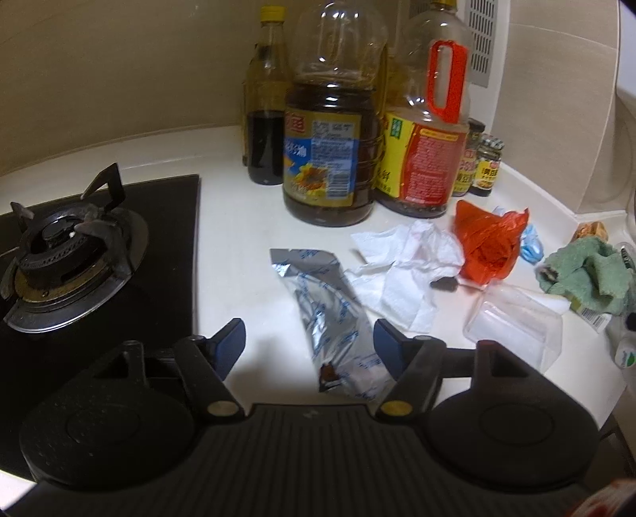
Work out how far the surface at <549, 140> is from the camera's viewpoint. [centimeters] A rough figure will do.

About 33 cm.

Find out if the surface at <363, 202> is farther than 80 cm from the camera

no

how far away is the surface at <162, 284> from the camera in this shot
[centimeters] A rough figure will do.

The depth is 24 cm.

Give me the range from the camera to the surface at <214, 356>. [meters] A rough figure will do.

About 0.10 m.

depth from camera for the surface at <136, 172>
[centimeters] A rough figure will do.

43 cm.

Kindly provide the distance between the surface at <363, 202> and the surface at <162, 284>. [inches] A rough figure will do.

It's about 9 in.

